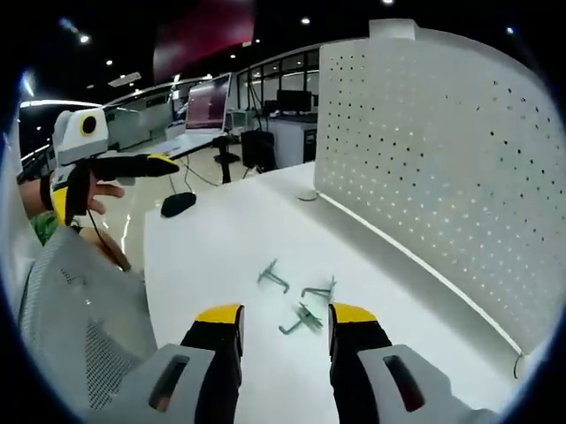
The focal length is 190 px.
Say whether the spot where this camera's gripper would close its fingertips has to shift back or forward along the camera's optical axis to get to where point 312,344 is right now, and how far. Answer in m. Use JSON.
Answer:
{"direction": "forward", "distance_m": 0.055}

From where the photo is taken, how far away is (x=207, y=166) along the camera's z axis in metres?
2.86

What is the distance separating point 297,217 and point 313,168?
30.3cm

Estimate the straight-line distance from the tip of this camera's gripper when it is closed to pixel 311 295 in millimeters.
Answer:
127

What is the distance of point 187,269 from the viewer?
26.9 centimetres

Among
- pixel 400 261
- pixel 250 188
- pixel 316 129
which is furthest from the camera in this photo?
pixel 316 129

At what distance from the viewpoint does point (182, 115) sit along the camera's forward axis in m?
3.38

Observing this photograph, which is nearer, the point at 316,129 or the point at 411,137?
the point at 411,137

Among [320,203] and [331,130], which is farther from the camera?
[320,203]

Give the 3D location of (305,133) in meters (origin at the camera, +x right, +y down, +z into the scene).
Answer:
(0.237, -1.020, 2.074)

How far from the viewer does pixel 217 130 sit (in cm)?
61.3

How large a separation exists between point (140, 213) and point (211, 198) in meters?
2.19

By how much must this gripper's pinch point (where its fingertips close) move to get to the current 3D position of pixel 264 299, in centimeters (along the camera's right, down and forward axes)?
(-4.0, 5.4, 10.9)

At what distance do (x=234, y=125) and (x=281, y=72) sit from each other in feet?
6.69

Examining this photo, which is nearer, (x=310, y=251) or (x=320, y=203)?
(x=310, y=251)

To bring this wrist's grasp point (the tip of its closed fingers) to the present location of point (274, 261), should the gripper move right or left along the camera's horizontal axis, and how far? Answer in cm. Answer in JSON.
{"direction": "left", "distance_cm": 2.8}

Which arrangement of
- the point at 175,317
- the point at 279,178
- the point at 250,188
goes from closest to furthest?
the point at 175,317
the point at 250,188
the point at 279,178

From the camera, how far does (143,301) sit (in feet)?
0.69

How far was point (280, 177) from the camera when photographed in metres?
0.56

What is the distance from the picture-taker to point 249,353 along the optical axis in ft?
0.56

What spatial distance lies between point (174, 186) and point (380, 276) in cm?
275.2

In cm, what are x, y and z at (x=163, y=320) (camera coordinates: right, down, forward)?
(-17.1, 14.2, 19.0)

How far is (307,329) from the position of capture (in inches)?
7.87

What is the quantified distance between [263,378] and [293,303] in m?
0.11

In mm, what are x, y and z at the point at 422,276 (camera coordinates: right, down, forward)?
(238, 100, 251)

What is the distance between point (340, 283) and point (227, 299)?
0.16 m

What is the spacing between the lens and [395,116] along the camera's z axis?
22.8cm
